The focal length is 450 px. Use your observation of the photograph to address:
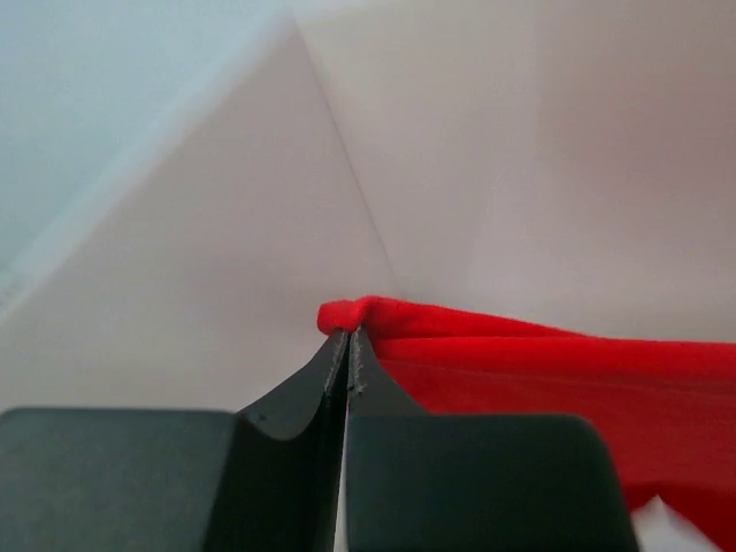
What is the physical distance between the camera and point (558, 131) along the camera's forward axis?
420mm

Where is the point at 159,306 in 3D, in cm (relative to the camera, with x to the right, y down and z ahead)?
(-14.2, 1.8, 30.7)

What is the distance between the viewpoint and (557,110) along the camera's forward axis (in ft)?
1.33

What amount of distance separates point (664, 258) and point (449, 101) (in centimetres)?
28.9

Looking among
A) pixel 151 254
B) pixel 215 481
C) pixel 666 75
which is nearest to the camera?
pixel 215 481

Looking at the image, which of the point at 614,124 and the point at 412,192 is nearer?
the point at 614,124

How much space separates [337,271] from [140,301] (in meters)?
0.26

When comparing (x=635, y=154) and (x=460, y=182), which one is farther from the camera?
(x=460, y=182)

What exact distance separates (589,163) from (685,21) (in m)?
0.13

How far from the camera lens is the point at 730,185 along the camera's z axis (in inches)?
15.78

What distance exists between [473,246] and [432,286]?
111mm

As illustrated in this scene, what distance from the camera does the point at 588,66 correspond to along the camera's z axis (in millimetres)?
369

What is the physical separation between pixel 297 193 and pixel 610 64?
0.29m

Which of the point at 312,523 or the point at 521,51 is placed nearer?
the point at 312,523

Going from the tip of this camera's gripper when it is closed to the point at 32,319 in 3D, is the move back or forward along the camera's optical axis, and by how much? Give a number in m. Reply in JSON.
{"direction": "forward", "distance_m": 0.094}

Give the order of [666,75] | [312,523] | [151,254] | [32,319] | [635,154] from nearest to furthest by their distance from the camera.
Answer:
1. [312,523]
2. [32,319]
3. [151,254]
4. [666,75]
5. [635,154]

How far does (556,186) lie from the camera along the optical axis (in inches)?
18.29

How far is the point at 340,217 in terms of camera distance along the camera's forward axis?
1.716 feet

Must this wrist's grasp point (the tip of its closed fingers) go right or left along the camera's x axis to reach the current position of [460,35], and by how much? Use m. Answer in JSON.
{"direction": "right", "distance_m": 0.086}

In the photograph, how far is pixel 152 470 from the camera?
3.1 cm

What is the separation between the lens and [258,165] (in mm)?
389

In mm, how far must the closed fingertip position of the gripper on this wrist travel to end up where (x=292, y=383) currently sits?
56

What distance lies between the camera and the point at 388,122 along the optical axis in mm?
478

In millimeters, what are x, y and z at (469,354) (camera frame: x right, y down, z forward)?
(33, 24, 149)

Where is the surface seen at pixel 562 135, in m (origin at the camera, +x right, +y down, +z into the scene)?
(0.182, -0.136, 0.420)

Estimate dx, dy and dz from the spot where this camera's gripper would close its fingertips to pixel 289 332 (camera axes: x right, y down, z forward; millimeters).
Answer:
(-71, 35, 293)

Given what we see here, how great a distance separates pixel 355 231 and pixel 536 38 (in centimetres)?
28.1
